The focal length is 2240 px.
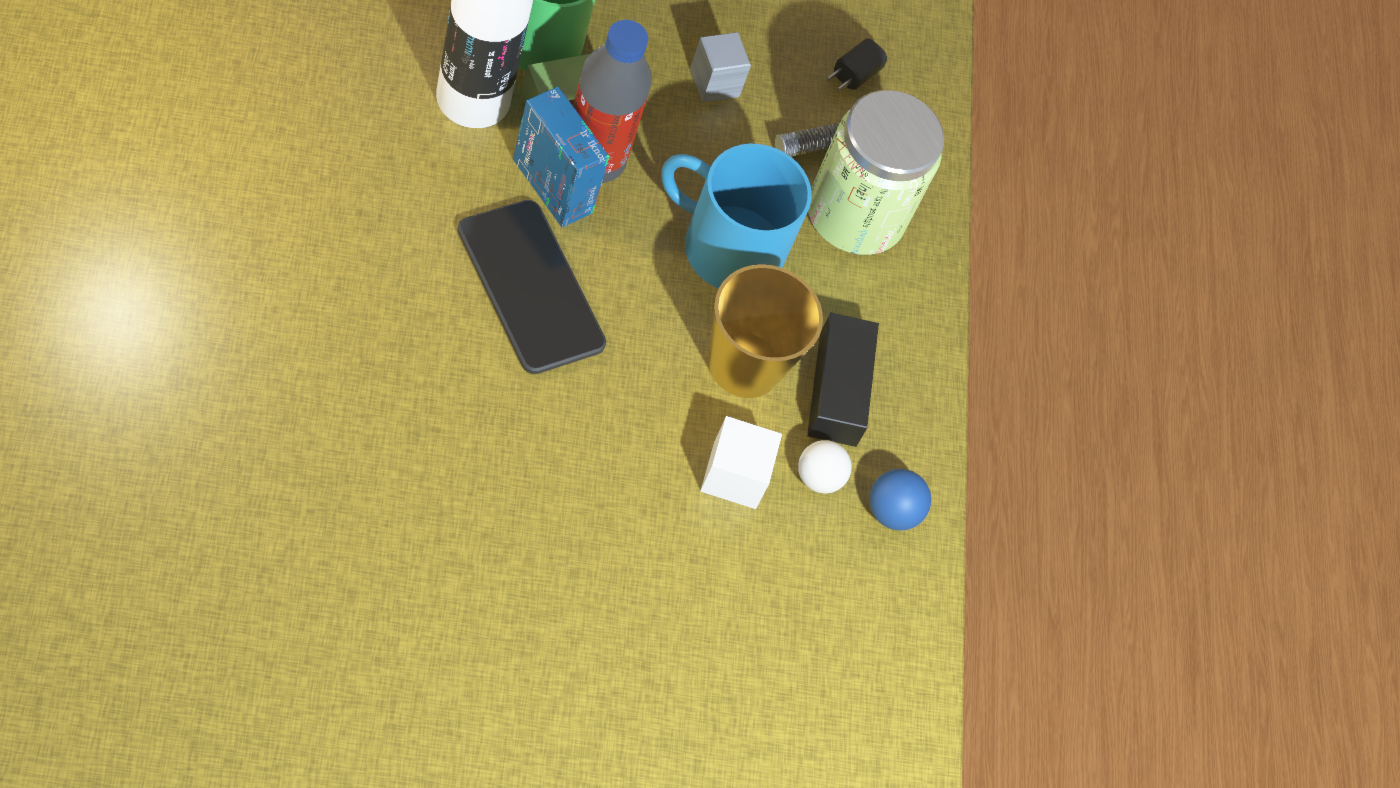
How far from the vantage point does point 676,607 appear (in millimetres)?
1625

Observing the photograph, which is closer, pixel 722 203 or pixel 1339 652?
pixel 722 203

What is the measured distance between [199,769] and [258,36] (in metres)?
0.607

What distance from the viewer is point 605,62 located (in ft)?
5.484

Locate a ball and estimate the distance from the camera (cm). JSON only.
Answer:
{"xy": [824, 466], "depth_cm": 166.1}

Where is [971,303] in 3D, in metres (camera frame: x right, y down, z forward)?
(0.330, -0.110, 2.724)

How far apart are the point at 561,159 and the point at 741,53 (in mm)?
204

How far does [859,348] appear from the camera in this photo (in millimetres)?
1720

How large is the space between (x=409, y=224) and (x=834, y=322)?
13.25 inches

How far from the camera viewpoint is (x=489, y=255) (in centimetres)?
172.2

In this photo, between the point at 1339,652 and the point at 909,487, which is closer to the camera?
the point at 909,487

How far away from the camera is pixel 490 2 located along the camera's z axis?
1.653m

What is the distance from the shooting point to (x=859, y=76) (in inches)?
73.14

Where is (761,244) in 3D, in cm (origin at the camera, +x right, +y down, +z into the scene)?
(4.7, -11.3, 169.8)

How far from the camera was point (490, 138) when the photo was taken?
1.783m

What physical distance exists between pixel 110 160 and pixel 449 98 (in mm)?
264

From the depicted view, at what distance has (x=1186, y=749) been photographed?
2.501 meters
